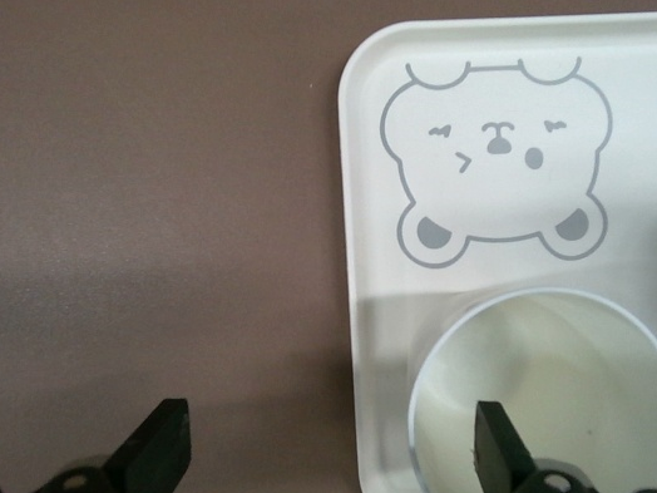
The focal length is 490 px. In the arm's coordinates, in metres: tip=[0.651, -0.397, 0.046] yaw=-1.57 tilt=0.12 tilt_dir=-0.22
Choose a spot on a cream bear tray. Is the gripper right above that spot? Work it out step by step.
Cream bear tray: at (557, 151)
Spot straight below the gripper: (336, 386)
Error right in the image ~ 0.100 m
Error up in the image ~ 0.104 m
Image right, in the arm's axes = (cos(yaw), sin(yaw)) = (cos(-1.57), sin(-1.57)) = (0.001, -1.000)
Image up, in the arm's axes = (-sin(yaw), cos(yaw)) = (1.000, 0.001)
Move = error right * image right + error up * image up = 0.100 * (0.001, -1.000) + 0.104 * (1.000, 0.001) = (0.104, -0.100) m
Target = tip + move = (0.651, -0.397) + (0.104, -0.100) = (0.755, -0.497) m
Distance to move = sqrt(0.104**2 + (-0.100)**2) = 0.144 m
Lined up (within 0.02 m)? 0.144 >= 0.02, so no
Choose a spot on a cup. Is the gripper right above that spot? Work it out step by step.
Cup: at (582, 379)
Spot straight below the gripper: (336, 386)
Error right in the image ~ 0.102 m
Error up in the image ~ 0.006 m
Image right, in the arm's axes = (cos(yaw), sin(yaw)) = (cos(-1.57), sin(-1.57)) = (0.001, -1.000)
Image up, in the arm's axes = (-sin(yaw), cos(yaw)) = (1.000, 0.001)
Move = error right * image right + error up * image up = 0.102 * (0.001, -1.000) + 0.006 * (1.000, 0.001) = (0.006, -0.102) m
Target = tip + move = (0.651, -0.397) + (0.006, -0.102) = (0.657, -0.499) m
Distance to move = sqrt(0.006**2 + (-0.102)**2) = 0.102 m
Lined up (within 0.02 m)? 0.102 >= 0.02, so no
